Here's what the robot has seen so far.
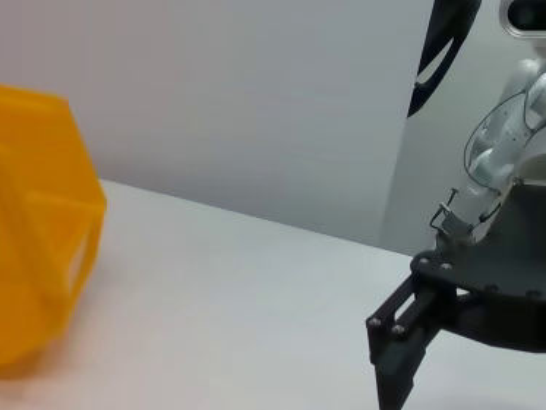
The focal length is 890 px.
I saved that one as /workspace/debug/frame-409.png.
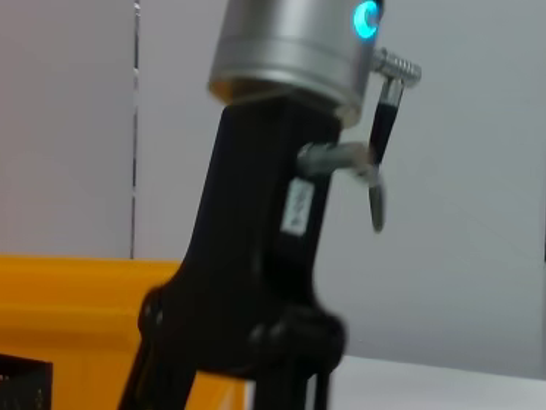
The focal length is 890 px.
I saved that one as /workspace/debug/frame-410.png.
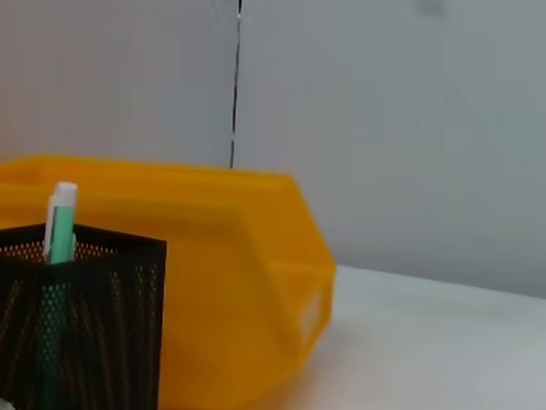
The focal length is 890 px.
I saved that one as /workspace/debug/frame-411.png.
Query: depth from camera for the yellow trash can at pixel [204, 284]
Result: 48.8 cm
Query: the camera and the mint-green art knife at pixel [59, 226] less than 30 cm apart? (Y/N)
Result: N
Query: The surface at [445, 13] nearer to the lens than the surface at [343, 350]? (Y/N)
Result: N
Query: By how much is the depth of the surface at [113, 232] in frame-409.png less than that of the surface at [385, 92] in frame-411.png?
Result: 19.5 cm
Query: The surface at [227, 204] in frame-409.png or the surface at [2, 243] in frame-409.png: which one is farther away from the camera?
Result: the surface at [227, 204] in frame-409.png
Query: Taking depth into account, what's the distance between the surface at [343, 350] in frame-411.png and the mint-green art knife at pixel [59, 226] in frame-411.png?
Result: 25.3 cm
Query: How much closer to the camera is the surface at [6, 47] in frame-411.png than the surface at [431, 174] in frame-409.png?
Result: 202.5 cm
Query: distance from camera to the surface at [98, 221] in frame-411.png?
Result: 49.3 cm
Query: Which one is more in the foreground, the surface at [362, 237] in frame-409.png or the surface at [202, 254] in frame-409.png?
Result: the surface at [202, 254] in frame-409.png
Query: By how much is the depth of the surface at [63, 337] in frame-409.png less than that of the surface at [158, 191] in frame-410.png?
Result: 38.0 cm
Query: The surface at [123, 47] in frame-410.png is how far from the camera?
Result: 86.8 cm
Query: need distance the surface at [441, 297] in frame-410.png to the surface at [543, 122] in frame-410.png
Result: 19.6 cm
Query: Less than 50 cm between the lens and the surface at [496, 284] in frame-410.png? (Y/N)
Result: N
